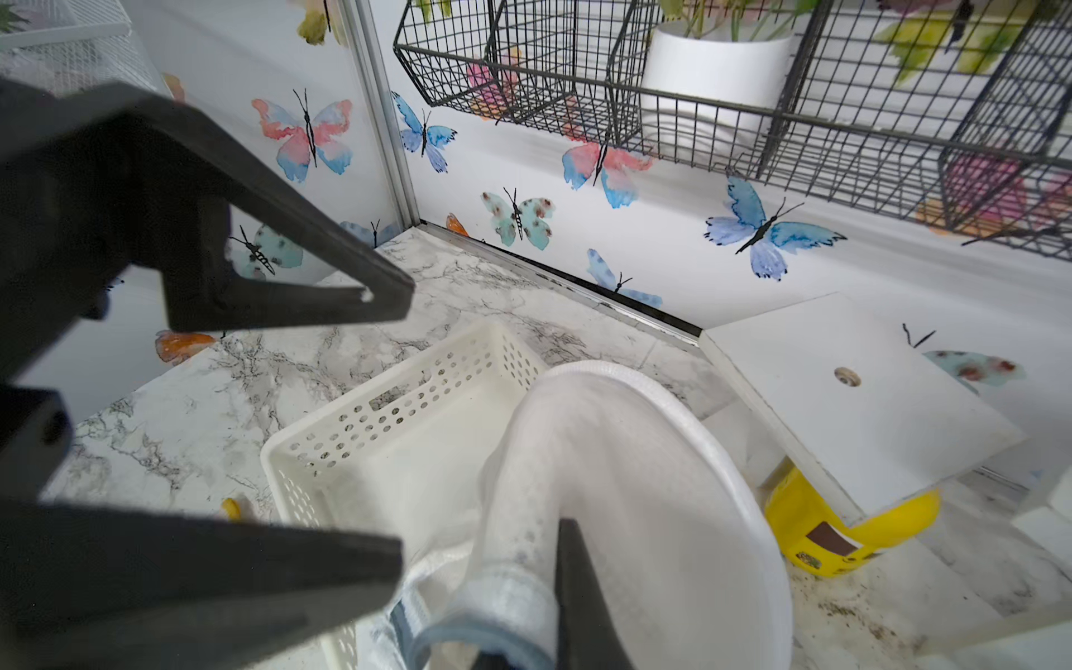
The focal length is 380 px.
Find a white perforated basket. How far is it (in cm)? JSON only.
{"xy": [374, 466], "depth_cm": 39.4}
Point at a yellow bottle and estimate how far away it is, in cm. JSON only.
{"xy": [824, 548], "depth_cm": 28.5}
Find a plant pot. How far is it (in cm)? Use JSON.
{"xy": [712, 68], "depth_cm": 23.1}
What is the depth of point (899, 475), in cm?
22.6
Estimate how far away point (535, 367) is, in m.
0.401
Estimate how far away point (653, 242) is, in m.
0.526
